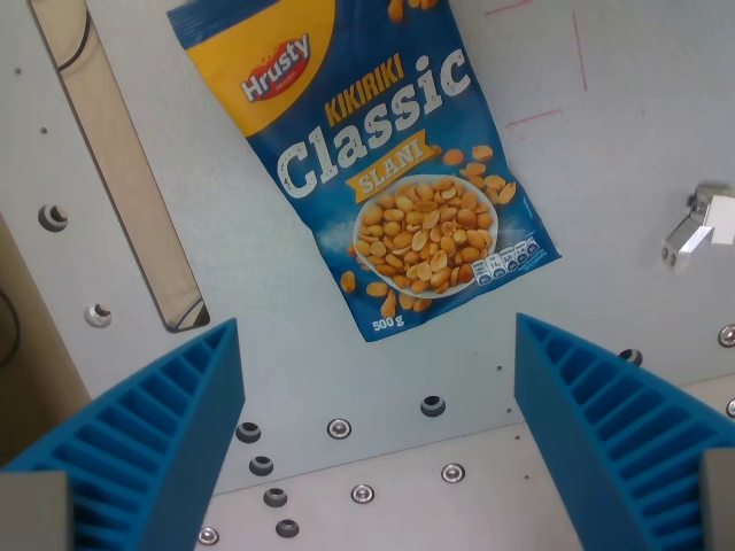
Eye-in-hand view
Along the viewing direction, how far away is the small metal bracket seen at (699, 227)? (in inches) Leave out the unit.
17.5

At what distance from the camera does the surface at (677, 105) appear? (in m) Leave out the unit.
0.425

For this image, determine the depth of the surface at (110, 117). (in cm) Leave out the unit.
42.1

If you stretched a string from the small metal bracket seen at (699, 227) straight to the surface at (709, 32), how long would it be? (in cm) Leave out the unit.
11.6

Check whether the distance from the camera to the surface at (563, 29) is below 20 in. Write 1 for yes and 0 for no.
1

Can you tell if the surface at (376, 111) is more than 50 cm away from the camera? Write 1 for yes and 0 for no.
0

